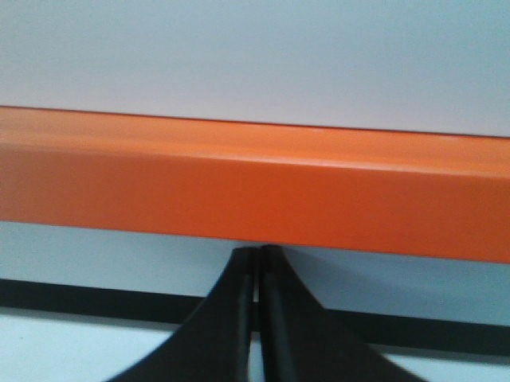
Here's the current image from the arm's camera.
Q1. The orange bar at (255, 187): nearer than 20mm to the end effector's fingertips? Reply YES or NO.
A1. NO

